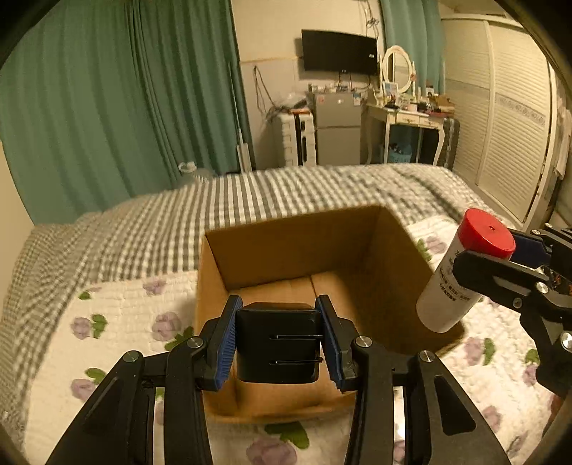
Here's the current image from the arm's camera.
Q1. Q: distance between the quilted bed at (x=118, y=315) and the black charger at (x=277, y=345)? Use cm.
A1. approx 30.4 cm

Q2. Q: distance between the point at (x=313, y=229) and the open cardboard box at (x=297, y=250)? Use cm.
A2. approx 3.6 cm

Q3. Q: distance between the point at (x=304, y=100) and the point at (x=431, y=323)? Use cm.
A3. approx 176.9 cm

